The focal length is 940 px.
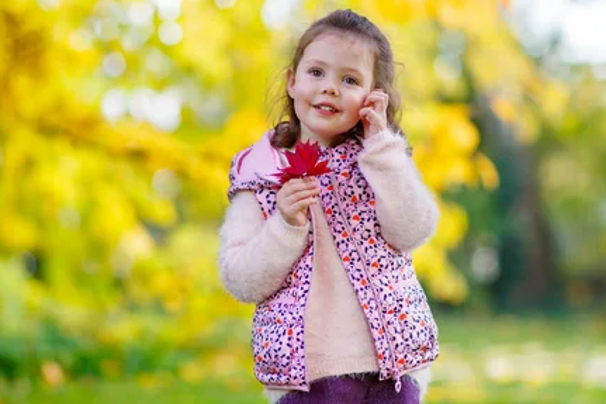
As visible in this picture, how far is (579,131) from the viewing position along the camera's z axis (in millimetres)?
13395

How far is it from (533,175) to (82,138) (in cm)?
1099

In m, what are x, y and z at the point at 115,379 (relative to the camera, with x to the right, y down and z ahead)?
(-1.31, 1.24, 6.60)

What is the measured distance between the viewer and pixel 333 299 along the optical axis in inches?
83.8

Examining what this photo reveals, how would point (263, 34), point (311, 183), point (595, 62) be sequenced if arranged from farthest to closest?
1. point (595, 62)
2. point (263, 34)
3. point (311, 183)

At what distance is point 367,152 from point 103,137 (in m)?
2.66

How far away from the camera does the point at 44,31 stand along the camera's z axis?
461cm

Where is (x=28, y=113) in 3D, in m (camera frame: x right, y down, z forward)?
(-1.33, -0.43, 4.55)

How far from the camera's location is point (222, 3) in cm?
550

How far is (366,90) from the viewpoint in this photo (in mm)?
2183

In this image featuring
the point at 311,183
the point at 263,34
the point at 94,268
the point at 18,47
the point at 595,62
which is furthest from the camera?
the point at 595,62

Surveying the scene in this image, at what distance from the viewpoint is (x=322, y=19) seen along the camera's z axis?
224 cm

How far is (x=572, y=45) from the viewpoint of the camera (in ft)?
46.3

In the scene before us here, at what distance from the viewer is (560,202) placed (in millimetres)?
16746

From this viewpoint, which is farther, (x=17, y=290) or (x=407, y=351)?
(x=17, y=290)

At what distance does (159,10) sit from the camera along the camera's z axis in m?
5.17

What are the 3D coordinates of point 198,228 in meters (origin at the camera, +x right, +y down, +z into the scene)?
(-0.85, 0.22, 7.70)

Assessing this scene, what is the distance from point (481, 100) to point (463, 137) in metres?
8.89

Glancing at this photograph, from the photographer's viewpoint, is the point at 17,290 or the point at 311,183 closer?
the point at 311,183

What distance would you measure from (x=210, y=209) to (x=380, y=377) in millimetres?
5105

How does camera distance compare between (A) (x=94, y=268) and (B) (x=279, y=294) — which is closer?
(B) (x=279, y=294)

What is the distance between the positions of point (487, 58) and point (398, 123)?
161 inches

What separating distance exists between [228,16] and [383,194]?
12.5 feet
